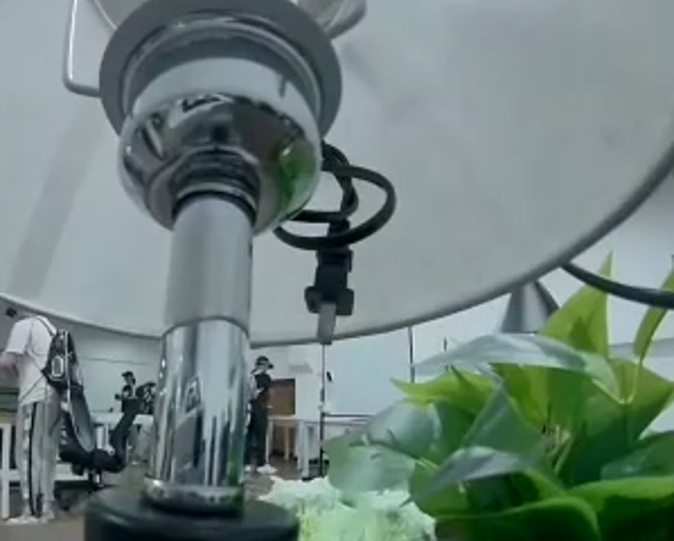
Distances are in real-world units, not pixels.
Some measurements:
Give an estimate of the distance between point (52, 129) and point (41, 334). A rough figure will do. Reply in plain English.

The distance is about 2.2 meters.

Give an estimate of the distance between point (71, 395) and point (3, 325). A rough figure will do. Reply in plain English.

The distance is about 2.3 meters.

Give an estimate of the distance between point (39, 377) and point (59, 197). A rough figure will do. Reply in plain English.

The distance is about 2.1 meters.

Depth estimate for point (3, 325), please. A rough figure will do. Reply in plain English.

Roughly 2.6 meters.

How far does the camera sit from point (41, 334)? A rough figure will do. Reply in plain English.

Looks like 1.5 meters.

